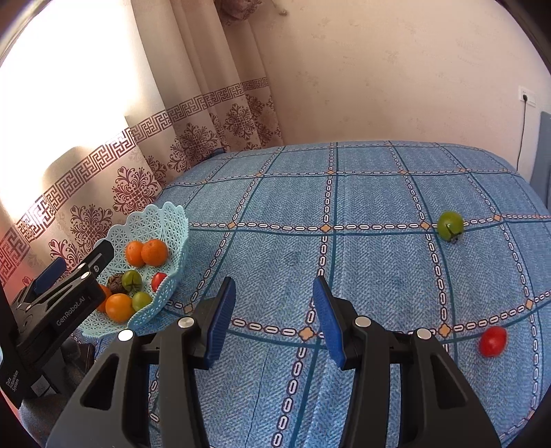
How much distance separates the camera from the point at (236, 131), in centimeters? 71.4
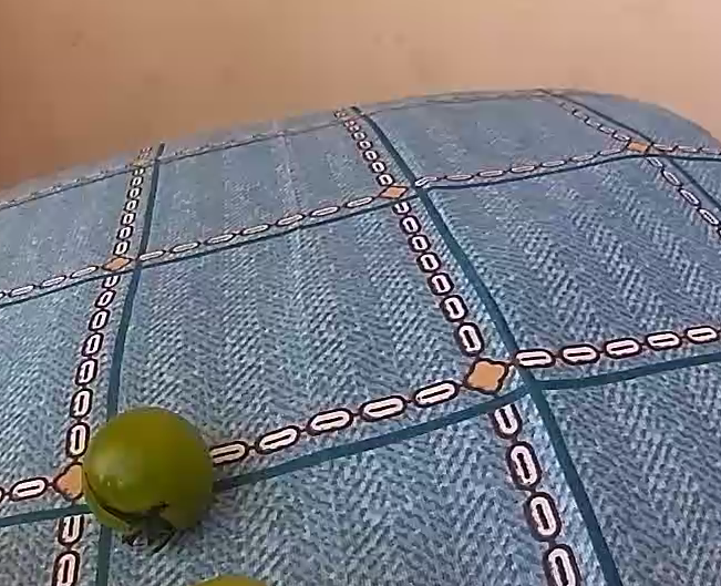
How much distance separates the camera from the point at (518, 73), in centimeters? 101.2
